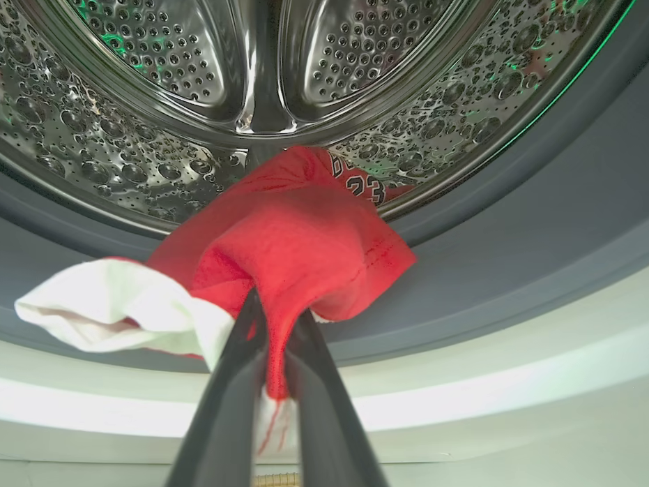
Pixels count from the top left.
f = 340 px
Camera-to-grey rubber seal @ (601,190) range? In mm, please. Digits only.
117
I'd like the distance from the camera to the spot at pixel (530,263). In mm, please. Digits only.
129
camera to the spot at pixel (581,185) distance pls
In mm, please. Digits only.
123
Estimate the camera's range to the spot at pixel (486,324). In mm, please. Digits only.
145
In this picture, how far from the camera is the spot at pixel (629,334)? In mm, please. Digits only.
160
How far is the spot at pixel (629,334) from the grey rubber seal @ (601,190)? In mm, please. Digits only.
85
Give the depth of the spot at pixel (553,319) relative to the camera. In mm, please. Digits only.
158
